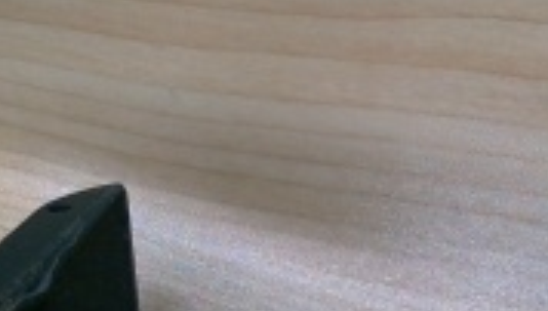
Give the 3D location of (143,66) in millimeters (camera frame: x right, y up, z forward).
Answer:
(-24, 16, 130)

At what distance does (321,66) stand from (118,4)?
0.043 m

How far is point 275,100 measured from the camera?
12.4cm

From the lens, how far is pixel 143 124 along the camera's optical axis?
12.2 cm

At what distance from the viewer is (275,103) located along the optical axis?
12.3 cm

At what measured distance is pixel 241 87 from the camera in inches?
4.94

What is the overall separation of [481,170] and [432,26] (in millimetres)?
33

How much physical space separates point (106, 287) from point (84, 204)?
0.010 meters

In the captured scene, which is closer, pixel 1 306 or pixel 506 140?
pixel 1 306

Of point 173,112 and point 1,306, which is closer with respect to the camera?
point 1,306

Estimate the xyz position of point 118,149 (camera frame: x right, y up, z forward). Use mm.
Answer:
(-27, 1, 120)

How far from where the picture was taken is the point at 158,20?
135mm

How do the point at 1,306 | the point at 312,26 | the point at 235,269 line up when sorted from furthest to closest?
the point at 312,26 > the point at 235,269 > the point at 1,306

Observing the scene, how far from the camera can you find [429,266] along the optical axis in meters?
0.104

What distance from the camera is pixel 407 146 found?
116mm

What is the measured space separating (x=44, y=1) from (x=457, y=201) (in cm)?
9.0

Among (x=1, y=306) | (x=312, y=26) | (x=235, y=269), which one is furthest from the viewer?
(x=312, y=26)

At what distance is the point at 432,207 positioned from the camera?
11.0 cm

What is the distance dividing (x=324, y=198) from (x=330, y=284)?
1.5cm

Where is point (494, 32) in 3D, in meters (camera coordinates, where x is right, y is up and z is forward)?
(0.043, 0.024, 0.129)

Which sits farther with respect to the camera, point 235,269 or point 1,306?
point 235,269

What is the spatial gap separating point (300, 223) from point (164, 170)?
0.025 meters

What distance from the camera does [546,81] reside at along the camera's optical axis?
0.400ft
